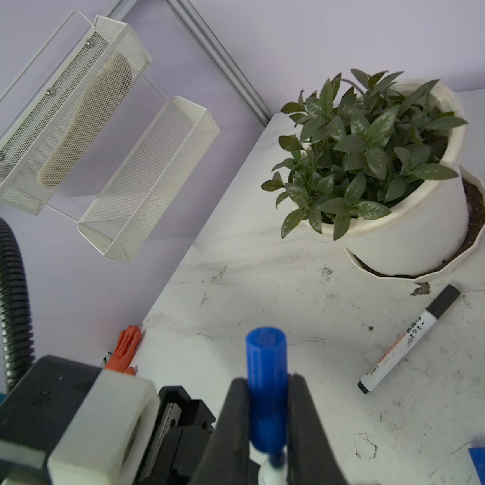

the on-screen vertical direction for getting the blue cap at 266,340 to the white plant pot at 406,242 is up
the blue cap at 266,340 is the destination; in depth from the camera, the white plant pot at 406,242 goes closer
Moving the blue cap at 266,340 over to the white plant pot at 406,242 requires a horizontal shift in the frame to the right.
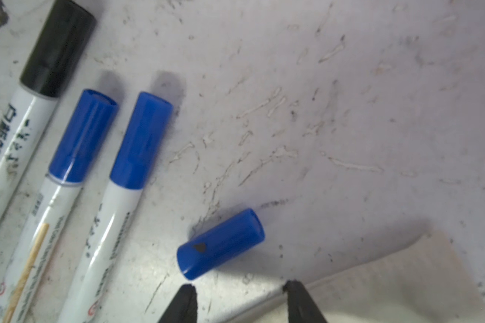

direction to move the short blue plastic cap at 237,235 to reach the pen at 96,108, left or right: left
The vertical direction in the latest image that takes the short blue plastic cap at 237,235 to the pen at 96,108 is up.
